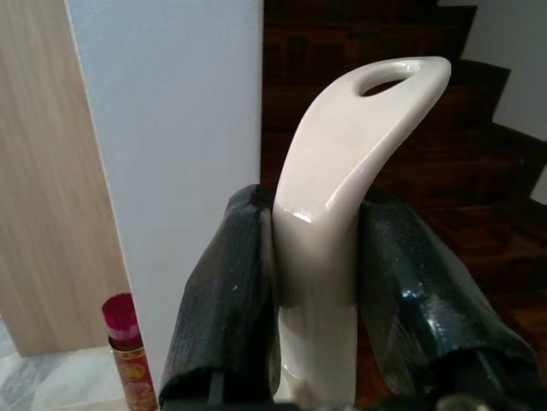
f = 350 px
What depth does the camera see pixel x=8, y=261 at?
81.6 cm
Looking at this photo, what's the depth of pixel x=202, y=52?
23.9 cm
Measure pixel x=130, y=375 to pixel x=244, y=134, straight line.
70.9 cm
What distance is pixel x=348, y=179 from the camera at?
6.7 cm
